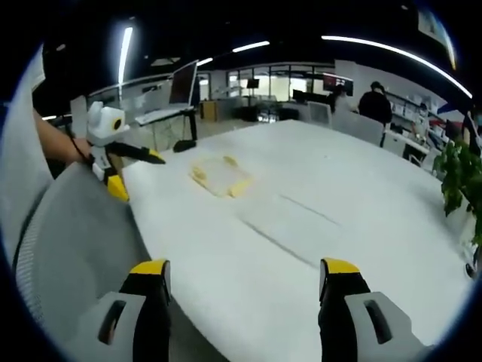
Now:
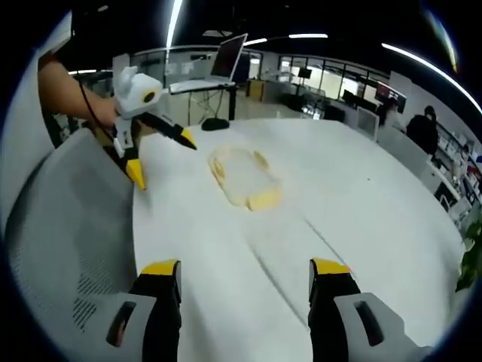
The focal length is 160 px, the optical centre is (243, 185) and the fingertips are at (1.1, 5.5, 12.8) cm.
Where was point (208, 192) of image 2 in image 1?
[192, 194]
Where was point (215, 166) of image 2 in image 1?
[194, 173]
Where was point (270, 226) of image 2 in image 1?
[253, 204]
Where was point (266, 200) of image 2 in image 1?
[244, 188]
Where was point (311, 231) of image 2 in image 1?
[289, 202]
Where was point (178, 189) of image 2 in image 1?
[166, 198]
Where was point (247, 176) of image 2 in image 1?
[223, 175]
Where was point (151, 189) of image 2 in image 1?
[142, 204]
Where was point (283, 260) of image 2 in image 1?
[272, 224]
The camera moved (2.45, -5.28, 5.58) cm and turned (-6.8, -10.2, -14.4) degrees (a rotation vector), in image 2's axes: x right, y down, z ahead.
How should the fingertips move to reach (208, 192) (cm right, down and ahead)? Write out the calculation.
Match in image 1: (192, 194)
Lens distortion: small
With the camera's turn undone = (192, 194) rotated by (6.8, 10.2, 14.4) degrees = (223, 166)
Shift in y = 166 - 192 = -26 px
Pixels from centre = 166 - 185 = -19 px
Depth = (focal length · move down - pixels from centre · move ahead) / shift = (160 · (-5.28) - (-19) · 5.58) / (-26) = (-844.8 - (-106.02)) / (-26) = -738.78 / (-26) = 28.4 cm
Right of the camera = (x - centre x) · depth / focal length = (208 - 243) · 28.4 / 160 = -6.2 cm
Down from the camera = (y - centre y) · depth / focal length = (192 - 185) · 28.4 / 160 = 1.2 cm
From the fingertips = (right, down, depth) - fingertips = (-6.2, 1.2, 28.4) - (1.1, 5.5, 12.8) = (-7.3, -4.3, 15.6) cm
Would the fingertips close on that exact spot? no
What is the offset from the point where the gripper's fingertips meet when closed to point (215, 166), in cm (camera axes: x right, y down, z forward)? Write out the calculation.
Match in image 1: (194, 173)
Lens distortion: small
With the camera's turn undone = (194, 173) rotated by (6.8, 10.2, 14.4) degrees = (230, 146)
Shift in y = 146 - 166 = -20 px
Pixels from centre = 146 - 185 = -39 px
Depth = (focal length · move down - pixels from centre · move ahead) / shift = (160 · (-5.28) - (-39) · 5.58) / (-20) = (-844.8 - (-217.62)) / (-20) = -627.18 / (-20) = 31.4 cm
Right of the camera = (x - centre x) · depth / focal length = (215 - 243) · 31.4 / 160 = -5.5 cm
Down from the camera = (y - centre y) · depth / focal length = (166 - 185) · 31.4 / 160 = -3.7 cm
From the fingertips = (right, down, depth) - fingertips = (-5.5, -3.7, 31.4) - (1.1, 5.5, 12.8) = (-6.6, -9.2, 18.6) cm
Would the fingertips close on that exact spot? no
